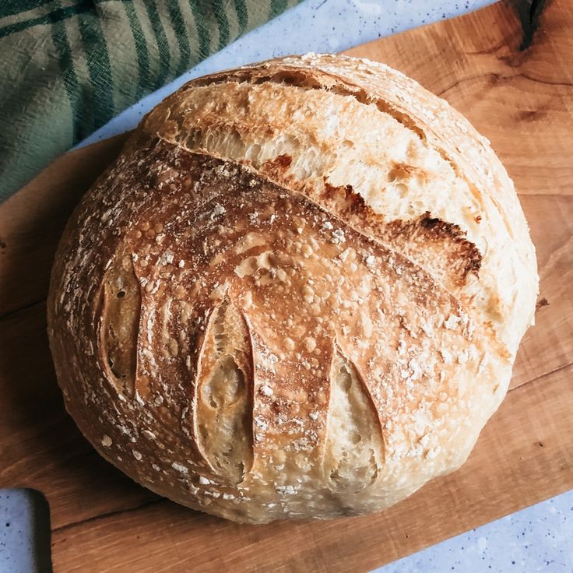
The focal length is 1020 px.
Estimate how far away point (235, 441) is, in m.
0.45
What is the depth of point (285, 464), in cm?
45.0
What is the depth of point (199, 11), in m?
0.52
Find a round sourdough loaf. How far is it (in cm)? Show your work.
Position in the image: (293, 292)
Opposite edges: (79, 424), (500, 163)
Size in pixels = √((500 − 79)² + (424 − 163)²) = 495 px
Real size ≈ 22.0 cm
Depth = focal length × real size ÷ size in pixels = 1020 × 22.0 ÷ 495 = 45.3 cm
